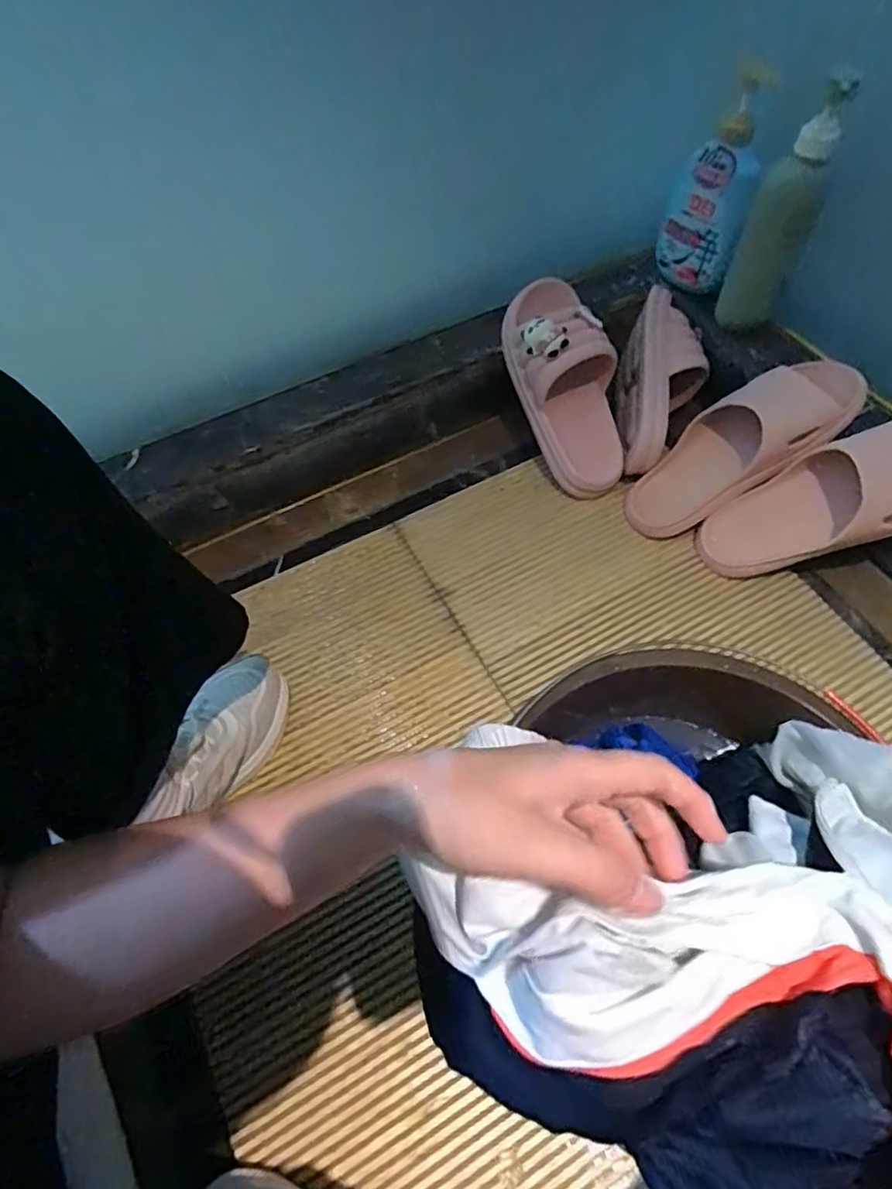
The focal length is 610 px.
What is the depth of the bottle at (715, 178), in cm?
66.7
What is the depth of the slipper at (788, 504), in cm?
60.8
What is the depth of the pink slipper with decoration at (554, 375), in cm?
69.1
